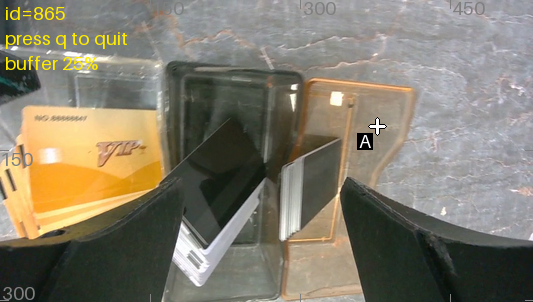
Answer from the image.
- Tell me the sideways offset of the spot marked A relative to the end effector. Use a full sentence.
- The left-right offset of the spot marked A with respect to the end effector is 10.8 cm right.
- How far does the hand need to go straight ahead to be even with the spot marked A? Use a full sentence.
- Counting only the direction the gripper points, the spot marked A is ahead of the jaw tips by 10.0 cm.
